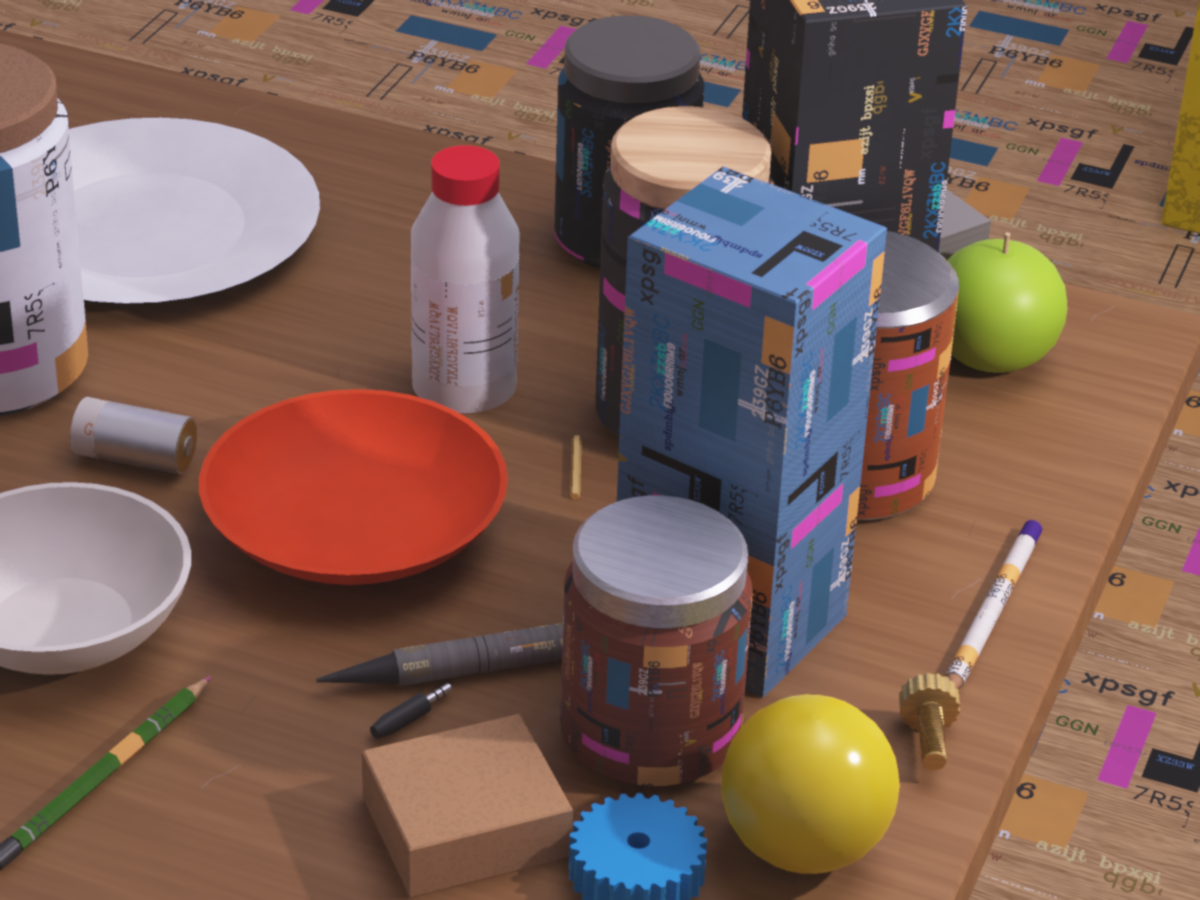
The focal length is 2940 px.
Depth estimate for point column 128, row 502, please. Answer in a sentence.

The depth at point column 128, row 502 is 4.0ft.

What is the direct line distance between the bowl at column 353, row 485 and the bottle at column 465, row 286? Reply in plain English.

Straight-line distance, the bowl at column 353, row 485 to the bottle at column 465, row 286: 0.3ft.

Which has more distance from the camera: the bowl at column 353, row 485 or the jar at column 655, row 640? Answer in a sentence.

Between the bowl at column 353, row 485 and the jar at column 655, row 640, the one that lies farther from the camera is the bowl.

camera to the bottle at column 465, row 286 distance pls
Answer in a sentence.

Seen from the camera, the bottle at column 465, row 286 lies at a depth of 4.3ft.

Depth ordering question: point column 935, row 415 in front of point column 424, row 179 relative to the camera? Answer yes or no.

yes

How far is point column 640, row 505 from where the picture was taken? Answer in a sentence.

By my estimate, point column 640, row 505 is 3.7ft from the camera.

Say the depth of point column 466, row 818. Answer in a sentence.

The picture puts point column 466, row 818 at a depth of 3.6ft.

